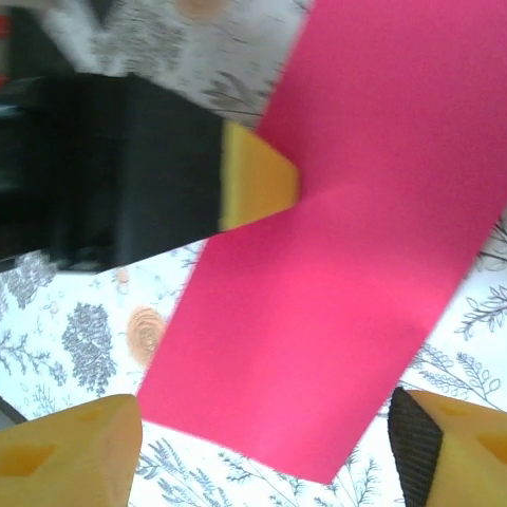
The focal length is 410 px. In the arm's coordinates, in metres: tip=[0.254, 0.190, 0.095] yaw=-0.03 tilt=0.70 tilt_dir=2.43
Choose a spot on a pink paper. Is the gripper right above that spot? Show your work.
Pink paper: pixel (413, 111)
Going straight down, the gripper lands at: (381, 338)
Offset right in the image ~ 0.013 m
Offset up in the image ~ 0.085 m
Image right, in the arm's axes = (cos(yaw), sin(yaw)) = (cos(-0.03), sin(-0.03)) = (1.000, -0.030)
Image up, in the arm's axes = (-sin(yaw), cos(yaw)) = (0.030, 1.000)
Move = offset right * image right + offset up * image up = 0.013 * (1.000, -0.030) + 0.085 * (0.030, 1.000) = (0.016, 0.085) m
New position = tip + move = (0.254, 0.190) + (0.016, 0.085) = (0.270, 0.275) m
Length of the move = sqrt(0.016**2 + 0.085**2) = 0.086 m
Lined up (within 0.02 m)? 0.086 >= 0.02, so no
